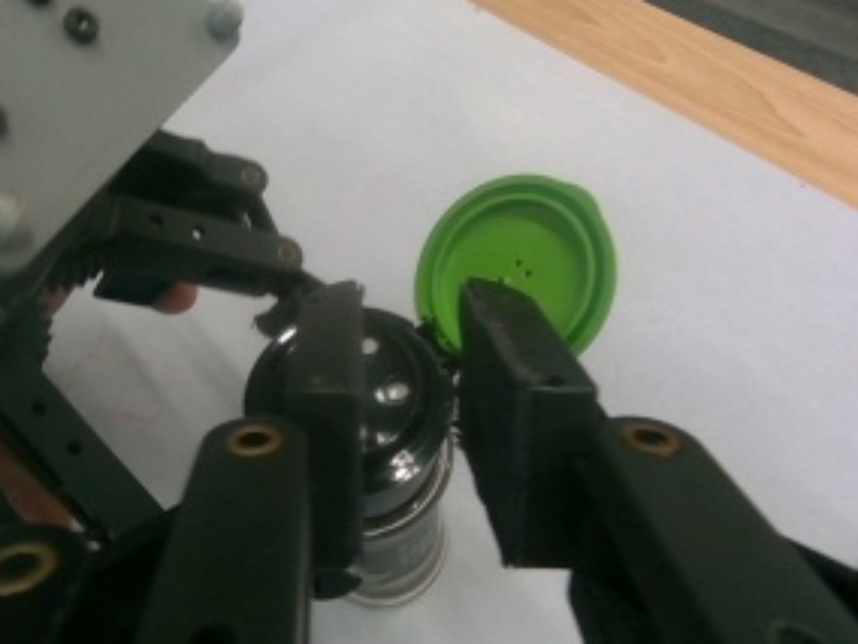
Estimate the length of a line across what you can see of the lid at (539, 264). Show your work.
True size: about 3.8 cm
Endpoints: (418, 264), (614, 264)
Size in the image = 614 - 418 = 196 px
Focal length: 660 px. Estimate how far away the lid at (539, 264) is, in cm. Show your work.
Depth = focal length * true size / size in the image = 660 * 3.8 / 196 = 12.8 cm
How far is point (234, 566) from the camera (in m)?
0.062
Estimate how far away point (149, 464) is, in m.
0.233
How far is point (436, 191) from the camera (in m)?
0.295
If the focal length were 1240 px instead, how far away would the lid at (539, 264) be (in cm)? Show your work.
Depth = focal length * true size / size in the image = 1240 * 3.8 / 196 = 24.0 cm
